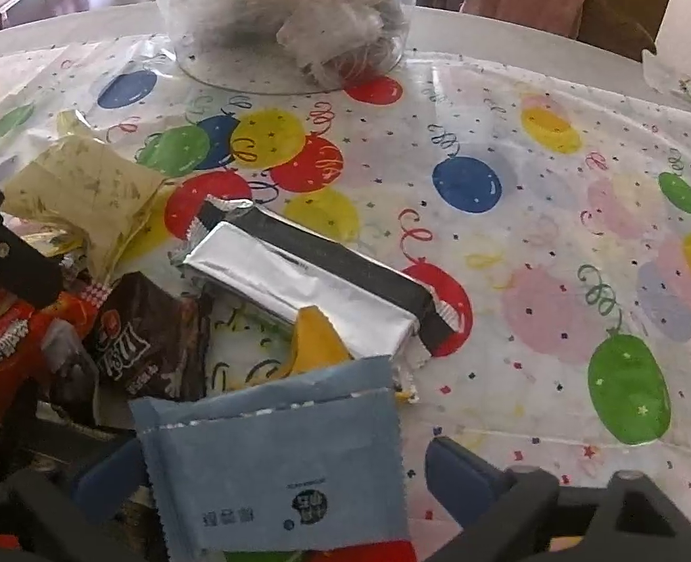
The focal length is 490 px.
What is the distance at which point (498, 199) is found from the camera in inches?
10.18

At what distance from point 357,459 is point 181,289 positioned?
0.115m

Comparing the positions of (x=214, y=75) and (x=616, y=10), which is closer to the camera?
(x=214, y=75)

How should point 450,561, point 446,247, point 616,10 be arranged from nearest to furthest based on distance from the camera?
point 450,561, point 446,247, point 616,10

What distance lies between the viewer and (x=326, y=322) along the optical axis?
0.177 m

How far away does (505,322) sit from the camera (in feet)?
0.688

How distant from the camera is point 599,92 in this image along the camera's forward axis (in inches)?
14.14

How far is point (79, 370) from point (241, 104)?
0.679ft

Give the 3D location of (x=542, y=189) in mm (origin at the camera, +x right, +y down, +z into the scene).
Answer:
(115, -54, 267)

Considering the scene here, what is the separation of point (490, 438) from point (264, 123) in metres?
0.218

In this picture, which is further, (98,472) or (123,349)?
(123,349)

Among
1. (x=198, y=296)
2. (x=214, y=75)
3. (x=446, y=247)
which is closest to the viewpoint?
(x=198, y=296)

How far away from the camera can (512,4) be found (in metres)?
0.555

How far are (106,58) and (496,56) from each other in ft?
1.077

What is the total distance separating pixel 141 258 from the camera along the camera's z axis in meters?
0.219

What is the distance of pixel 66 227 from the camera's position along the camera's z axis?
19.5 cm

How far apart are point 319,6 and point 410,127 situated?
9.4 cm

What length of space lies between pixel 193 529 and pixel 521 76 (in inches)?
14.96

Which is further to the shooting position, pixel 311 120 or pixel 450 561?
pixel 311 120

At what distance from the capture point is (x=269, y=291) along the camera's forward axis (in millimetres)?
188

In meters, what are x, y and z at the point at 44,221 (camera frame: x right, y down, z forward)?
(-0.137, -0.031, 0.195)

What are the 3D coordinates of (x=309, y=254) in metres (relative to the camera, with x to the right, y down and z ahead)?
(-0.015, -0.011, 0.200)

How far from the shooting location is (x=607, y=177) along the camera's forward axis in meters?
0.284
